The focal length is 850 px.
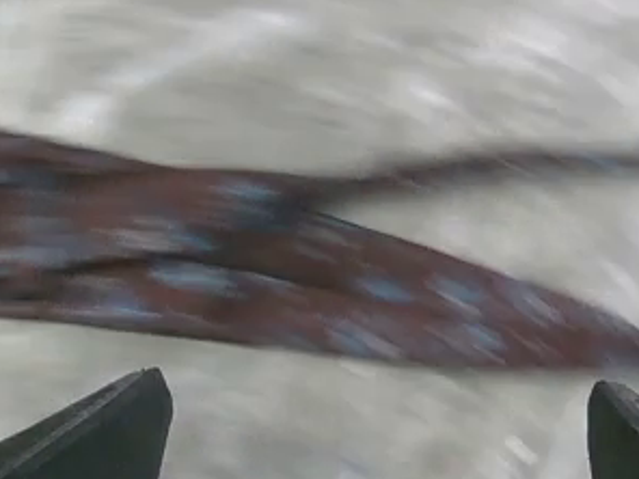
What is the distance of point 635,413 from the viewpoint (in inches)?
4.64

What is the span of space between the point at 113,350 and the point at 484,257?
0.163 meters

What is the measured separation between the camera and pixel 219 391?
32.9 centimetres

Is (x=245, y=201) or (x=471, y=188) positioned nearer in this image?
(x=245, y=201)

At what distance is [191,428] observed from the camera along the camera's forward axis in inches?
12.80

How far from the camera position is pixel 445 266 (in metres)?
0.367

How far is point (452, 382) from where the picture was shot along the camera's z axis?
0.366 m

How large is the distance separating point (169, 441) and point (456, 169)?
0.166m

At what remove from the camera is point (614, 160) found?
402mm

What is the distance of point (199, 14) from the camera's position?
0.332 metres

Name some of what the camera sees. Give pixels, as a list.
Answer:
- tie (152, 255)

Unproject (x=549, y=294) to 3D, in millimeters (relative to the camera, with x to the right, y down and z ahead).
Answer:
(108, 26, 386)

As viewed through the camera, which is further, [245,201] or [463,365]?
[463,365]

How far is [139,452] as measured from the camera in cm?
13.7

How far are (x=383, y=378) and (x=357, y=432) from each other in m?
0.025

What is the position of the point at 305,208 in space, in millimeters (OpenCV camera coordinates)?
(-5, -12, 344)

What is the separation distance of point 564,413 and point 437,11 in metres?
0.193

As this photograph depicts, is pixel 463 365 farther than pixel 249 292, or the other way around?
pixel 463 365
